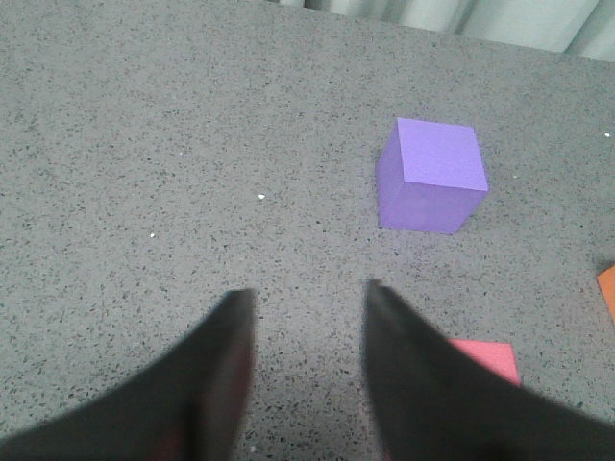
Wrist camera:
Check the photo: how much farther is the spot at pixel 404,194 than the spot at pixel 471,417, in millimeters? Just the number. 269
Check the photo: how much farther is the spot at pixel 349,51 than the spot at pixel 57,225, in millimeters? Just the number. 162
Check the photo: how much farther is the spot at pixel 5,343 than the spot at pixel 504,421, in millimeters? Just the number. 217
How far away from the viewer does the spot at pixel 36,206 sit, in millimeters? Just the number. 335
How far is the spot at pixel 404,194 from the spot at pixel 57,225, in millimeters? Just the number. 243
